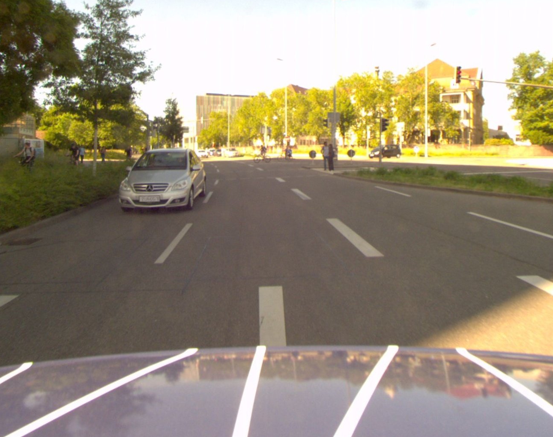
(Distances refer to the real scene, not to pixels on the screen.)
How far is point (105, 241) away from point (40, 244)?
1.18 metres

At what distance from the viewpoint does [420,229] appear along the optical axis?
25.1 ft

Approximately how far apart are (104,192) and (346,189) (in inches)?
326

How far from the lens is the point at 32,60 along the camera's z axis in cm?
1494

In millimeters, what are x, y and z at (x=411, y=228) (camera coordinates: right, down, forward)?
(2628, 141, 7871)

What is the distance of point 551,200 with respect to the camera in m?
10.1

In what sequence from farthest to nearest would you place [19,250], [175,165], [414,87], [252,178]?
[414,87] > [252,178] > [175,165] > [19,250]

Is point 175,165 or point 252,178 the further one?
point 252,178

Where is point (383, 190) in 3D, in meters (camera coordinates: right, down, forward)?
(3.72, -1.04, 13.87)

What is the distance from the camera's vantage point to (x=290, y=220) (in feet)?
29.0

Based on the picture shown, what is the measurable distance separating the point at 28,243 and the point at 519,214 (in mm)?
10076

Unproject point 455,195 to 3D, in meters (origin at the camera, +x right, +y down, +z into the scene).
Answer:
(5.43, -0.77, 12.20)

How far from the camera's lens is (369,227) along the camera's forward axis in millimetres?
8012

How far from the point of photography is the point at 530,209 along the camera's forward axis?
9518 mm

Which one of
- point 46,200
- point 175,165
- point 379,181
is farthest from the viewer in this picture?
point 379,181

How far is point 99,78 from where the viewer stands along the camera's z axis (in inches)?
465

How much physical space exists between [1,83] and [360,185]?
14.9m

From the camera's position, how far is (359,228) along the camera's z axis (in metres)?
7.99

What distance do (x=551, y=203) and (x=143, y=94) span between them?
43.0 ft

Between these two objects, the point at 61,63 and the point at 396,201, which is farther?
the point at 61,63

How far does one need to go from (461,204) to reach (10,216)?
1032 centimetres

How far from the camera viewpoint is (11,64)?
14784 millimetres

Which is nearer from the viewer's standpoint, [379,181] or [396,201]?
[396,201]
